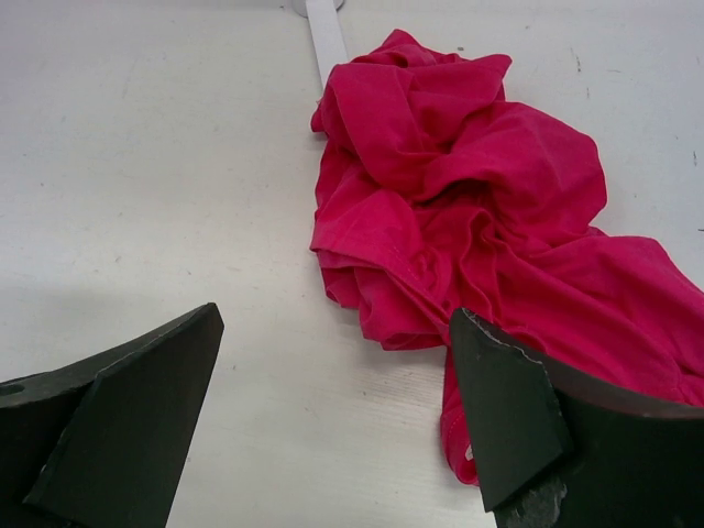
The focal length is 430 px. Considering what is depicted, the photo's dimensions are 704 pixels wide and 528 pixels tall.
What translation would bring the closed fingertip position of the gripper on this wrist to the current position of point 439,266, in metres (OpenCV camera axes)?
(0.064, -0.019, 0.136)

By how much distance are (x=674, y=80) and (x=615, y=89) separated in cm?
5.3

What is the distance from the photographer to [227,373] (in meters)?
0.308

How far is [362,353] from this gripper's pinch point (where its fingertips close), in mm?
162

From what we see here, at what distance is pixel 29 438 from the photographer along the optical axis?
2.47 inches

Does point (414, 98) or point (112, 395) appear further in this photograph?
point (414, 98)

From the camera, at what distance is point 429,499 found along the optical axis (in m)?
0.263

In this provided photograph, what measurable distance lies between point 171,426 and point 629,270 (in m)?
0.274

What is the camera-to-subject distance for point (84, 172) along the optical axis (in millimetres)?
402

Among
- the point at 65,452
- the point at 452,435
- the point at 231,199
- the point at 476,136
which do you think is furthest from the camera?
the point at 231,199

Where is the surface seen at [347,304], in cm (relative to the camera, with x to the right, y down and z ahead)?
(-0.4, 2.3, 29.8)

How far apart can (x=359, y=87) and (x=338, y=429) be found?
0.760 ft

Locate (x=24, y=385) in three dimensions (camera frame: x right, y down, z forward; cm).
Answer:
(-6.2, 2.2, 8.0)

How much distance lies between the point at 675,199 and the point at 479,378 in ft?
1.046

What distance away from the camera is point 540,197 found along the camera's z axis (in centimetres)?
28.9

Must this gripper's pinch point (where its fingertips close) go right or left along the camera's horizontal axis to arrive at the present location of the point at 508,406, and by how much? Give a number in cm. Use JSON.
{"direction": "right", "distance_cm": 4.2}

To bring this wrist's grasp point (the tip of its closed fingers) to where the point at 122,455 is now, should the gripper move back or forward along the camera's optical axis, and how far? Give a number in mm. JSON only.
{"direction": "back", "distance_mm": 61}

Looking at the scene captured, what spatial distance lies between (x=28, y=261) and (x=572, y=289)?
1.411ft

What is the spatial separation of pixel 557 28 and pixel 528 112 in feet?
0.651

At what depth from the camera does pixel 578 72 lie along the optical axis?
0.399m

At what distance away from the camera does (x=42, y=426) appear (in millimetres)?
66

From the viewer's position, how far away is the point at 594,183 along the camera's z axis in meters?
0.300

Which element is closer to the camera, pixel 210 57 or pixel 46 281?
pixel 46 281

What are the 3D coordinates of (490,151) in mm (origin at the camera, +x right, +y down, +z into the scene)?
(90, -78, 282)

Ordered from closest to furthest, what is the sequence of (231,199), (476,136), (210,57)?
(476,136) → (231,199) → (210,57)

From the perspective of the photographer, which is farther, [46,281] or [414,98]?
[46,281]

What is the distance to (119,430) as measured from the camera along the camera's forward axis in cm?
8.7
